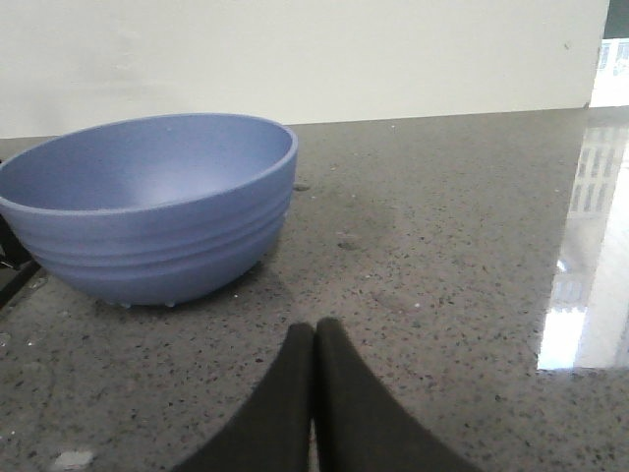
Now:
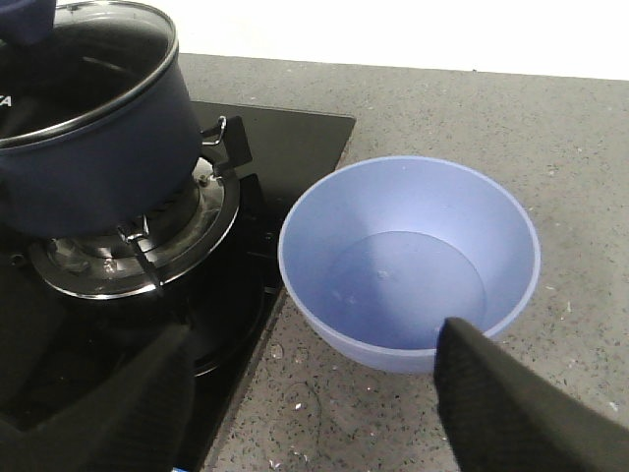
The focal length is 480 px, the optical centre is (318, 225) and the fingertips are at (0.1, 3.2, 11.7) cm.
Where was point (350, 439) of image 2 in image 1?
[94, 400]
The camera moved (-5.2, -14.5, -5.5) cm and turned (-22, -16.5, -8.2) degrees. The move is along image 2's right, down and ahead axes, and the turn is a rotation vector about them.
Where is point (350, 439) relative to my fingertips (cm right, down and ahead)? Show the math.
Same point in image 1: (94, 400)
Lens distortion: small
Corrected for the turn = (94, 400) rotated by (22, 16.5, 8.2) degrees = (247, 182)
Shift in y = 182 - 439 = -257 px
Pixels from centre = 182 - 225 = -43 px
Depth = (focal length * move down - pixels from centre * move ahead) / shift = (480 * (-14.5) - (-43) * (-5.5)) / (-257) = (-6960 - 236.5) / (-257) = -7196.5 / (-257) = 28.0 cm
Right of the camera ≈ 1.9 cm
Down from the camera ≈ 12.3 cm
From the fingertips = (right, down, depth) - fingertips = (1.9, 12.3, 28.0) - (0.1, 3.2, 11.7) = (1.8, 9.1, 16.3) cm
Between the fingers? no
